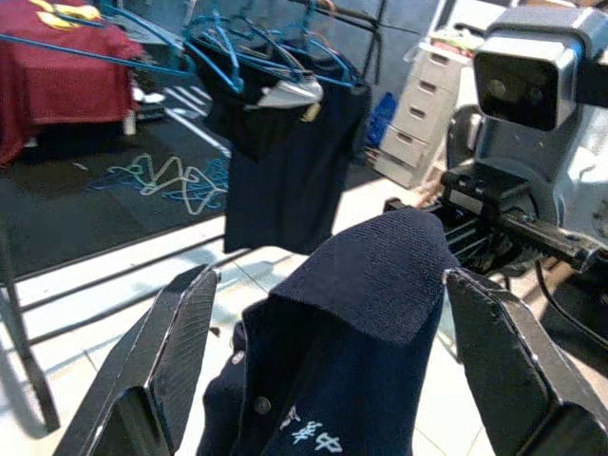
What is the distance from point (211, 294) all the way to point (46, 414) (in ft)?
3.132

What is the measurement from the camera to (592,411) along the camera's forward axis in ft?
0.206

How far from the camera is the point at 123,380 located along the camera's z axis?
0.067m

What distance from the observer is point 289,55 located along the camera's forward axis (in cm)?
84.7

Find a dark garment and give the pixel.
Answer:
(284, 171)

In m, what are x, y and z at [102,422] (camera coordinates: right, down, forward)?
(-0.033, 0.031, 0.061)

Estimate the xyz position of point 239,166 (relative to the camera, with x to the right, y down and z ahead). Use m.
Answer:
(-0.172, -0.153, 0.979)

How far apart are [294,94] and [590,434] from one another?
0.890 meters

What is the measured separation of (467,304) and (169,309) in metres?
0.072

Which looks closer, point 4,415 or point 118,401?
point 118,401

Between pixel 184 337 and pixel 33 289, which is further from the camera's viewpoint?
pixel 33 289

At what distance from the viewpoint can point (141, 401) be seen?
0.066m

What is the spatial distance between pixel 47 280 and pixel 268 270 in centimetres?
60.9

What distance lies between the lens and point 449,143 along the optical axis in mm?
995

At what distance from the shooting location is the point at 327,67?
0.927 metres

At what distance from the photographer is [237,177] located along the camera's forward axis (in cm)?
99.1

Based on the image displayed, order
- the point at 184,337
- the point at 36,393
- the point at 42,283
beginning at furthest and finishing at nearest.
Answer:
1. the point at 42,283
2. the point at 36,393
3. the point at 184,337

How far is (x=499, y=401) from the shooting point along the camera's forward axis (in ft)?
0.262
